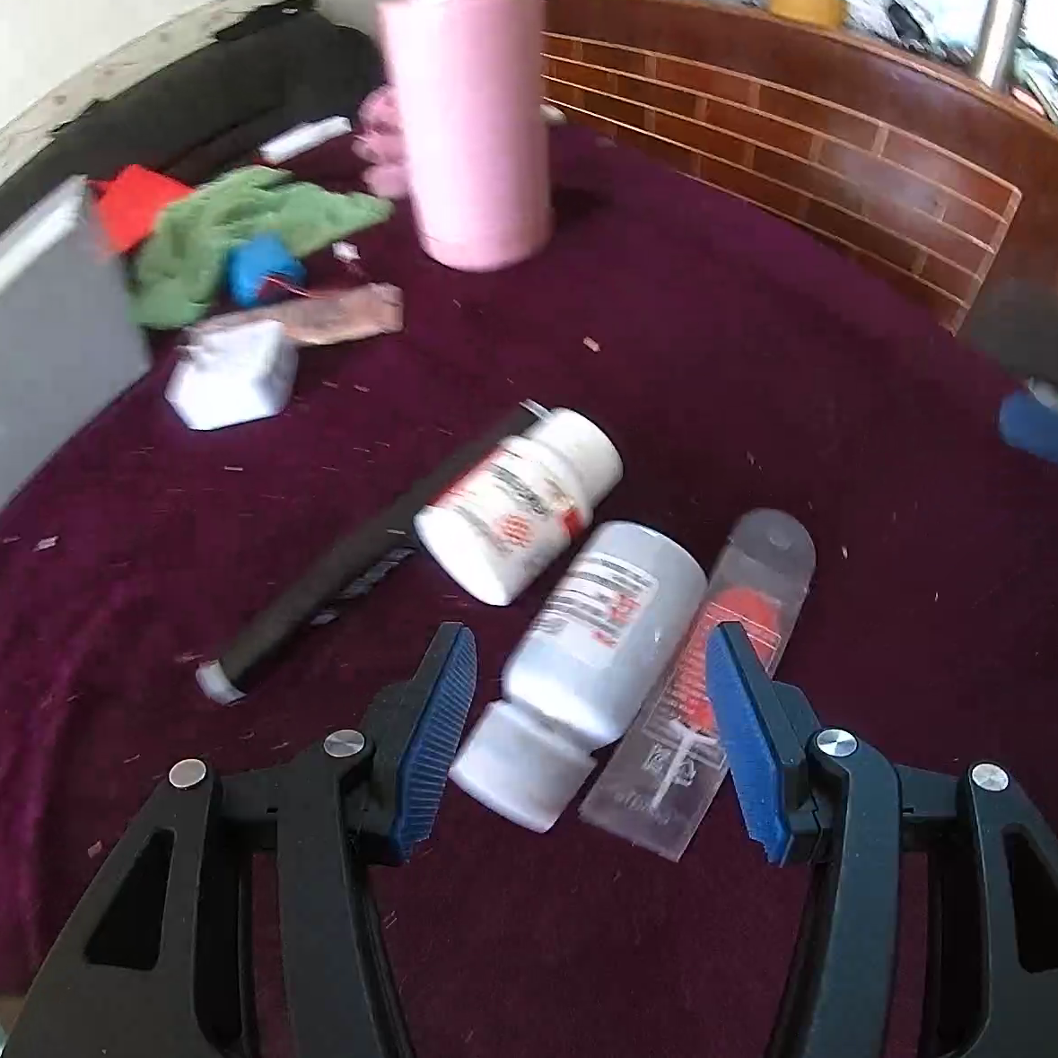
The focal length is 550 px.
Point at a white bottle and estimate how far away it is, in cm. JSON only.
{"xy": [606, 634], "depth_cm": 12.5}
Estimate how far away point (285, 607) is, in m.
0.15
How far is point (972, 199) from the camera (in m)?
0.51
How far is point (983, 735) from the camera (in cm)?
13.3
